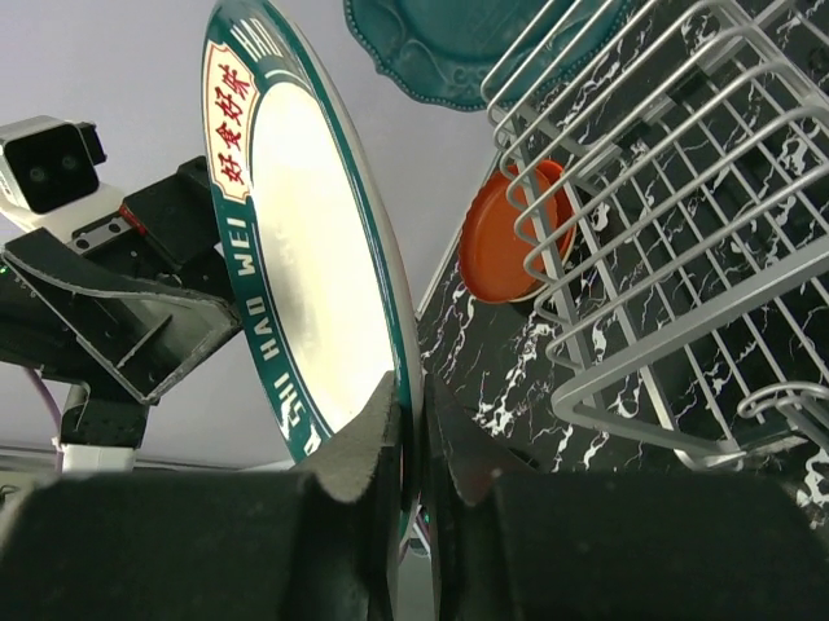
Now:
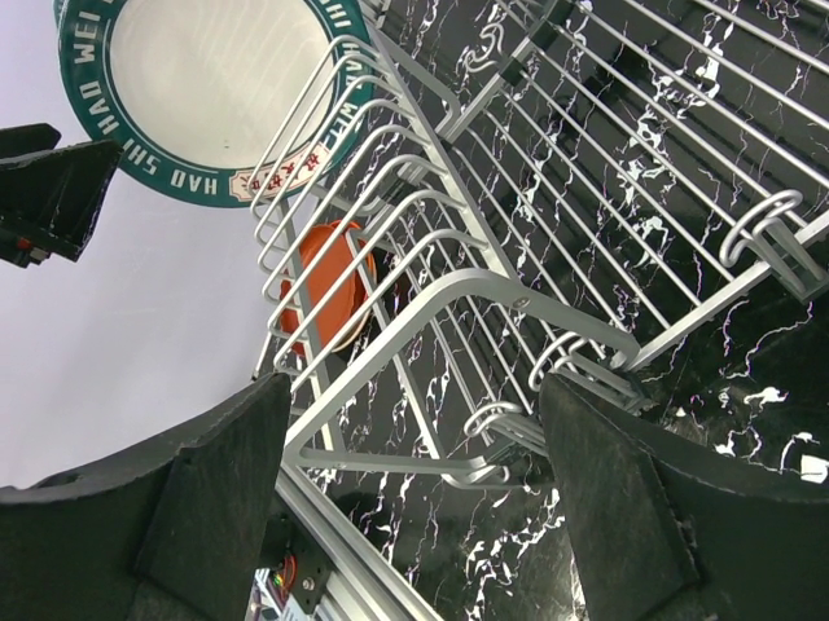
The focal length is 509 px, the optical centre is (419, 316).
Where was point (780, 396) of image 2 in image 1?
out of view
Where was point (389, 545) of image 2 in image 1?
hidden
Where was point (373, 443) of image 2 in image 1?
hidden
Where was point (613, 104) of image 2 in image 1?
out of view
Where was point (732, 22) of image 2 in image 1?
out of view
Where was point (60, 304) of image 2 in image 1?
hidden
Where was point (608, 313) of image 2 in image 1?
out of view
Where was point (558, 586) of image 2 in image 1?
hidden
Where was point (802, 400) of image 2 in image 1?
out of view
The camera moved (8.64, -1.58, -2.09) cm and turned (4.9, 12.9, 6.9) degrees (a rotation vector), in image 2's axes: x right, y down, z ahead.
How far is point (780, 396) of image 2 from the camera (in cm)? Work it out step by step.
Match in image 1: out of view, so can't triangulate
Estimated depth ≈ 31.7 cm
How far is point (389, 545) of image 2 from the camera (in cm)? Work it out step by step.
Match in image 1: hidden, so can't triangulate
Estimated depth ≈ 52.6 cm
